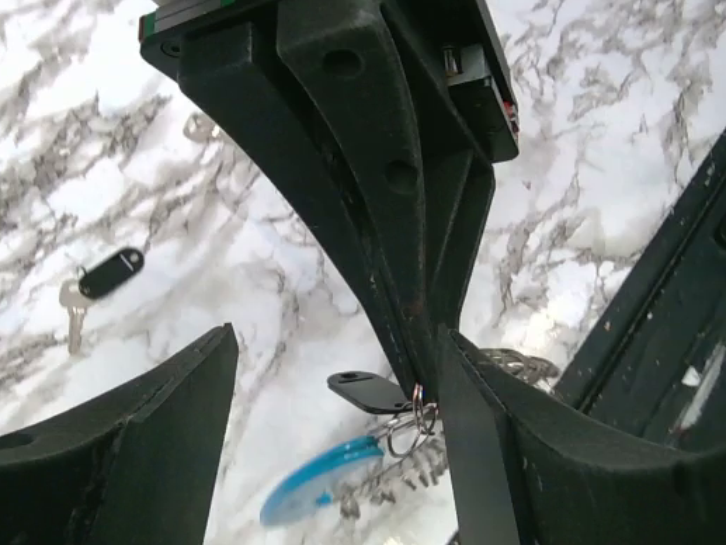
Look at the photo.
From the lens, the spot at (612, 347) is about 42.6 cm away.
In this image, the depth of the spot at (221, 10) is roughly 11.3 cm.
Along the camera's viewing axis, the spot at (464, 440) is 11.4 cm out.
Seen from the camera, the spot at (142, 510) lies at a depth of 8.6 cm.
The spot at (131, 235) sits 40.3 cm from the camera.
The distance from the spot at (355, 472) to the spot at (464, 440) is 27.7 cm.
